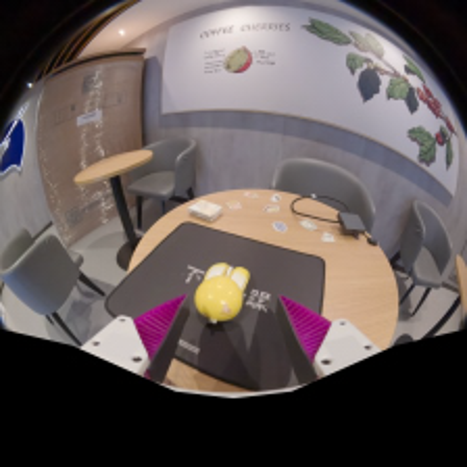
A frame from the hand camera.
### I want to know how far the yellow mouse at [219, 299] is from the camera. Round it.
20 centimeters

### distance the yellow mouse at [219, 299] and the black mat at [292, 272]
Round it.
14 centimeters

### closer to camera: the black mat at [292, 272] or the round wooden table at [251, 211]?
the black mat

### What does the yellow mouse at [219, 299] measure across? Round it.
6 centimeters

